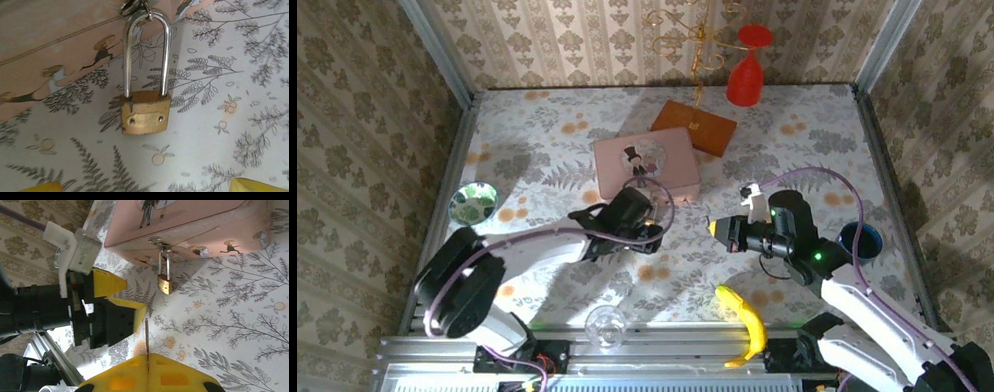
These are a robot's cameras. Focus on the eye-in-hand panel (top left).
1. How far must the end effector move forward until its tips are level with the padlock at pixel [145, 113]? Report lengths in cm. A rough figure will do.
The padlock at pixel [145, 113] is 4 centimetres ahead.
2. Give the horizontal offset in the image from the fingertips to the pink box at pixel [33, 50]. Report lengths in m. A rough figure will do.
For the pink box at pixel [33, 50]: 0.04 metres to the left.
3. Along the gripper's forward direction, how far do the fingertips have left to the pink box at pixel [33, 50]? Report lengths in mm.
I'd say 14 millimetres.
